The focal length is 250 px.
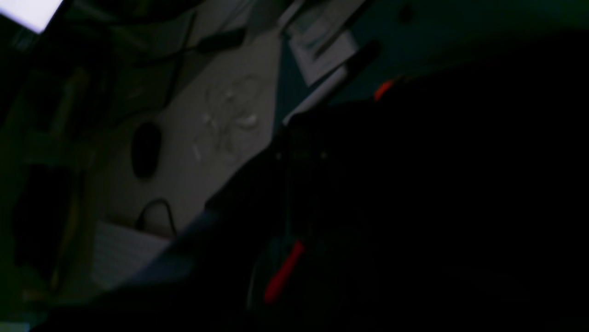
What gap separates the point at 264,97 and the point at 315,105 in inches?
3.93

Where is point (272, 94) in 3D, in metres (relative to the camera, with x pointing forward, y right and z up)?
(0.359, -0.039, 0.106)

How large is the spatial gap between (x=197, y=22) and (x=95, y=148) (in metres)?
0.46

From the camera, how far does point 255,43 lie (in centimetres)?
40.5

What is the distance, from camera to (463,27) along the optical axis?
233 millimetres

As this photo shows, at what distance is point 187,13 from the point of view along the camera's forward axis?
1.786ft

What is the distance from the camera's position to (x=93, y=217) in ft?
1.99

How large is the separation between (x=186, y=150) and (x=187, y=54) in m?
0.22

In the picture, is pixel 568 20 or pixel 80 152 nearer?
pixel 568 20

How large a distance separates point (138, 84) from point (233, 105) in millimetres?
369

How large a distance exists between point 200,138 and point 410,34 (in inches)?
13.70

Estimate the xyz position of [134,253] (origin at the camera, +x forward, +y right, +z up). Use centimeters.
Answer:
(44.4, -29.6, -15.2)

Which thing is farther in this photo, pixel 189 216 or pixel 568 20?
pixel 189 216

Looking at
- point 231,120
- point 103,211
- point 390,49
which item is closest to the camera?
point 390,49

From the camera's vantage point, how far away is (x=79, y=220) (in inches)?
25.74

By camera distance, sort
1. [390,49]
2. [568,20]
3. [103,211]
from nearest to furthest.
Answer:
[568,20]
[390,49]
[103,211]

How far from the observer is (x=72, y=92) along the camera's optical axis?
75.4 cm

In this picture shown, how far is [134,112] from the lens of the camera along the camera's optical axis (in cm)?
60.0

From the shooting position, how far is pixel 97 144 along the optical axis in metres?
0.69

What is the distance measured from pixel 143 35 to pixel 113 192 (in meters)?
0.38

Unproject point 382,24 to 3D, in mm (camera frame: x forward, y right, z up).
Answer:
(283, 95, 164)

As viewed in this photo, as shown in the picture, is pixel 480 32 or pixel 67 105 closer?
pixel 480 32

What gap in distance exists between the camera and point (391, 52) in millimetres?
269
